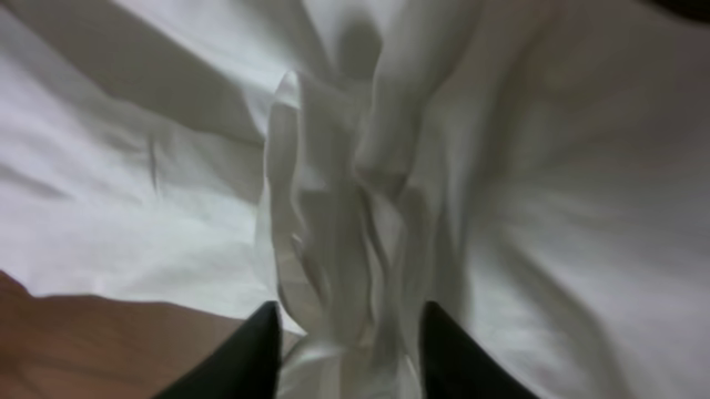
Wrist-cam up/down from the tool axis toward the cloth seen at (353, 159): Up
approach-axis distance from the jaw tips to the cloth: 4.6cm
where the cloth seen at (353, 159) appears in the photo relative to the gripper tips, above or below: Above
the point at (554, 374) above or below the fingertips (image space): Below
